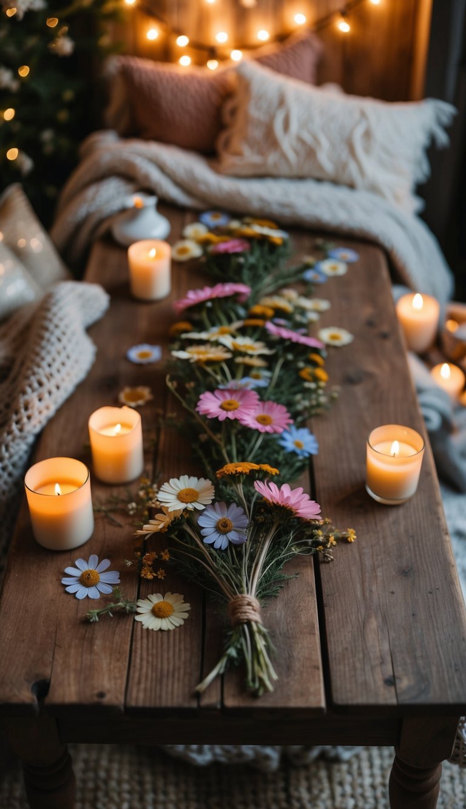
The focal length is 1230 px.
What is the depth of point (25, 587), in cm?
141.8
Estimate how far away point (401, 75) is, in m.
2.448
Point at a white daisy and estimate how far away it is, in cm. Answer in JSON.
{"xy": [186, 493], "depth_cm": 146.1}
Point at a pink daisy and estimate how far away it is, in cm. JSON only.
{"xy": [212, 294], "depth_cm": 176.1}
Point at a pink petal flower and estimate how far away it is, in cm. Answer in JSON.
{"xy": [289, 498], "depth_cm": 141.9}
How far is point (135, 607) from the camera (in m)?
1.391
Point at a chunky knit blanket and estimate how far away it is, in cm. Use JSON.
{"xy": [242, 198], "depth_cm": 210.7}
